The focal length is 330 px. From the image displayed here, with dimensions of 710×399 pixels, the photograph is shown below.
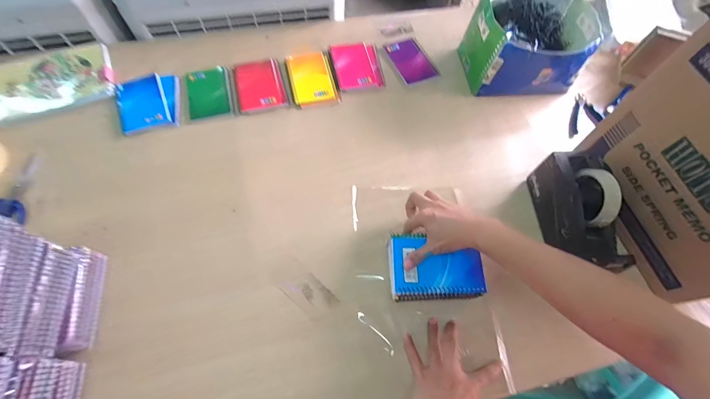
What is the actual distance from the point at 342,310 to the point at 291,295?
0.08 meters

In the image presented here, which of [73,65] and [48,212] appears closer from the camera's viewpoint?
[48,212]

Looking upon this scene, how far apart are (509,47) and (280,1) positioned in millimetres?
510

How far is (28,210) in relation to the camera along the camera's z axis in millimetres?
552

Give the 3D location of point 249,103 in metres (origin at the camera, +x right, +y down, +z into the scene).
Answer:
(-0.215, -0.197, 0.678)

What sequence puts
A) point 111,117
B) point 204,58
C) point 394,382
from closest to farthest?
point 394,382 < point 111,117 < point 204,58

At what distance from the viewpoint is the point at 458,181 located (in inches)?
24.90

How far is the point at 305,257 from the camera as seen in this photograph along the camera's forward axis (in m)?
0.54

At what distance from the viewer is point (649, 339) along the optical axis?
300 millimetres

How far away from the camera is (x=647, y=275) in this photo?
55.2cm

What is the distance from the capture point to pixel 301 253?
54.1 centimetres

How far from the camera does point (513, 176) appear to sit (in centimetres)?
65.2

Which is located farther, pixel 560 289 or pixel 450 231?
pixel 450 231

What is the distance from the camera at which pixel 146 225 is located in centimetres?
54.7

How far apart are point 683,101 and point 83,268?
34.33 inches

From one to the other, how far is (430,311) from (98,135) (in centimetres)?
68.5

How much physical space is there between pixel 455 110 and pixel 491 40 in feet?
0.47

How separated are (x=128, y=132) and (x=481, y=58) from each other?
2.338 feet

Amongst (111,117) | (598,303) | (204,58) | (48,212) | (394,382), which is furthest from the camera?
(204,58)

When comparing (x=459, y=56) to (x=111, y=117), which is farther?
(x=459, y=56)

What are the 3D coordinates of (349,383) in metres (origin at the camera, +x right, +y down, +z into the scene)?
(-0.007, 0.255, 0.459)

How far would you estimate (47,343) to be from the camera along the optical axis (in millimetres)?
404

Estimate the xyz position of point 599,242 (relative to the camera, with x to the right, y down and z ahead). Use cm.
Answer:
(37.4, 6.6, 50.9)
